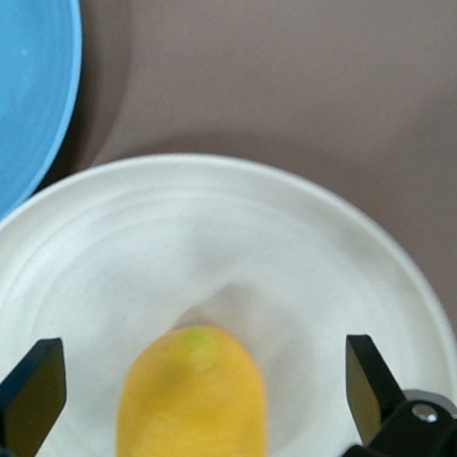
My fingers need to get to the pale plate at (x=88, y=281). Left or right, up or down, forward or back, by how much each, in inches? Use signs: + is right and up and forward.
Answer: -2.2, +0.2, +2.0
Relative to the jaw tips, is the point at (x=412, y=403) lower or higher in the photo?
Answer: lower
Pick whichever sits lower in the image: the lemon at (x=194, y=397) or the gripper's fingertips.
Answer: the lemon at (x=194, y=397)
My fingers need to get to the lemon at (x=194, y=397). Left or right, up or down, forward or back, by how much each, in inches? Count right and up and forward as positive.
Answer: -0.2, -0.9, +0.2
